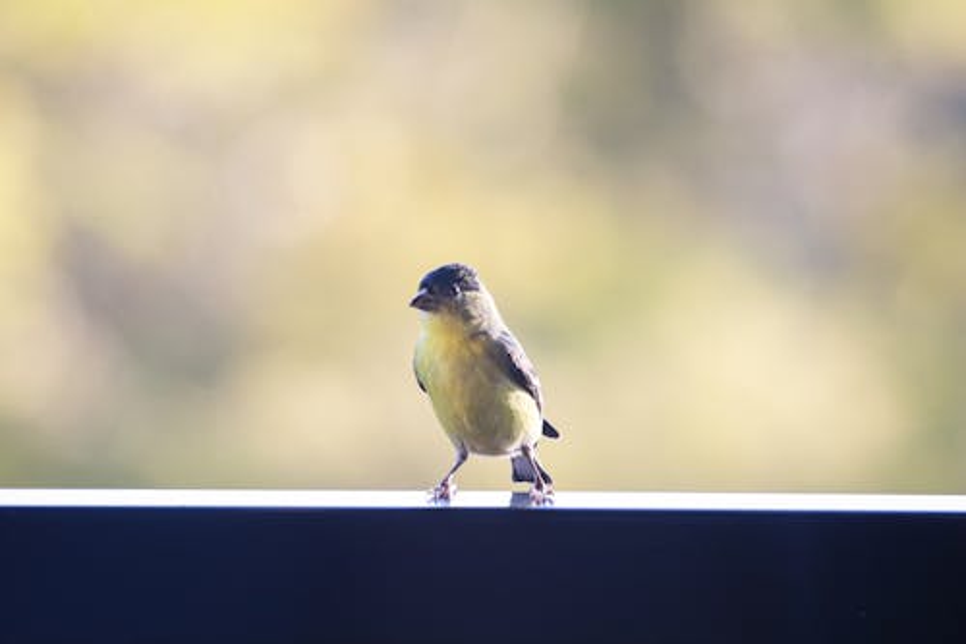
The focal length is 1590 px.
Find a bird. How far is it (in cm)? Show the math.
Pixel: (478, 380)
Opposite edges: (435, 269), (534, 501)
Size in pixels = √((534 - 435)² + (501 - 269)²) = 252 px
Real size ≈ 9.3 cm
Depth = focal length · real size / size in pixels = 1590 · 9.3 / 252 = 58.7 cm
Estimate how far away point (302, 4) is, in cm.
73.8
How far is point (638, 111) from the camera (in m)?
0.741
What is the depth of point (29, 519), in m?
0.579
